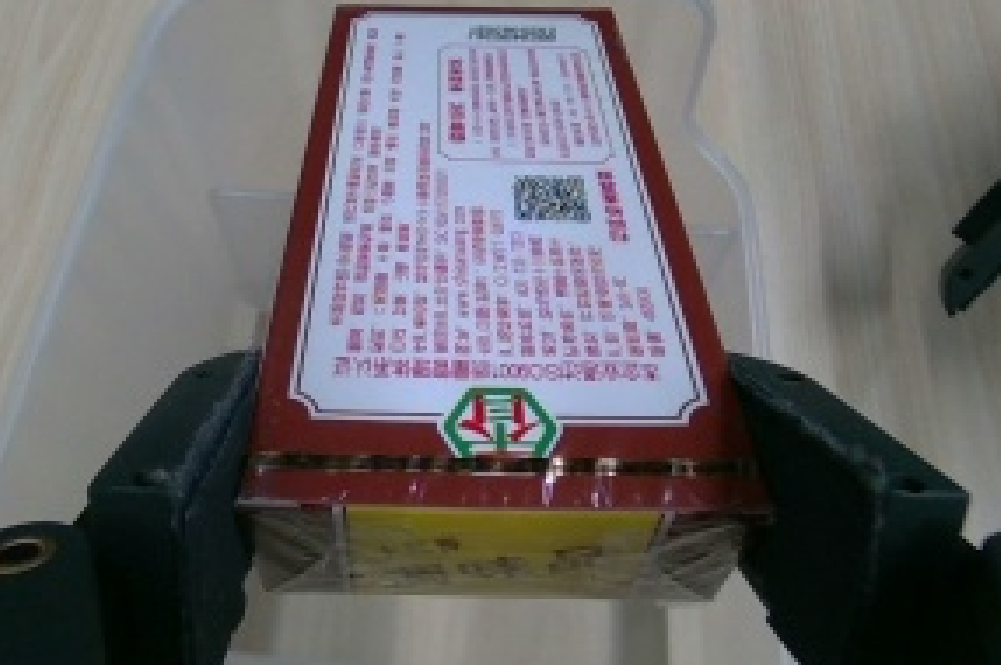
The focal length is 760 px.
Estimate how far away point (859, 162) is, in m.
0.263
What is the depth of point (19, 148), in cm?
27.0
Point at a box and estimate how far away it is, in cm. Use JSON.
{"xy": [498, 449], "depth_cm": 7.8}
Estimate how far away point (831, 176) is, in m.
0.261
